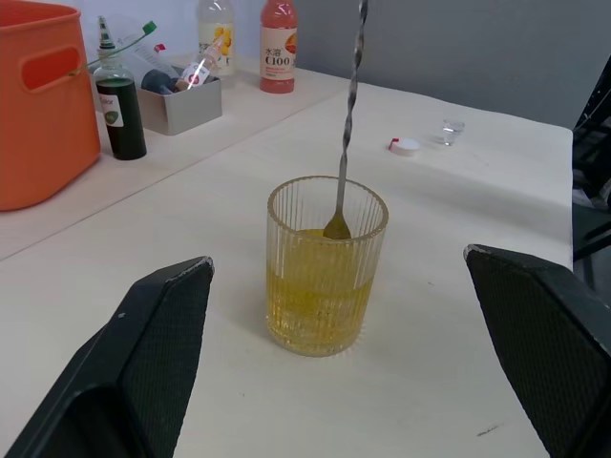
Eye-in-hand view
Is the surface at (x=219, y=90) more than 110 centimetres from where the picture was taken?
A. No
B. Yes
A
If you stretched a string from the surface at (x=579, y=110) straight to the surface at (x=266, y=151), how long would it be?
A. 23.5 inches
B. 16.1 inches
A
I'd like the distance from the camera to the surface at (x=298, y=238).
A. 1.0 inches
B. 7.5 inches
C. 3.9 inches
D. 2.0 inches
B
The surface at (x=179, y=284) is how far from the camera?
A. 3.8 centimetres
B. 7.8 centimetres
B
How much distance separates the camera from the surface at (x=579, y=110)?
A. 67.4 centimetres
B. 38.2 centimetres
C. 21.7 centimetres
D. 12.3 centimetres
A
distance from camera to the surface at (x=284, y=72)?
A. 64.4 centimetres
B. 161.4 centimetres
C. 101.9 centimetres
A
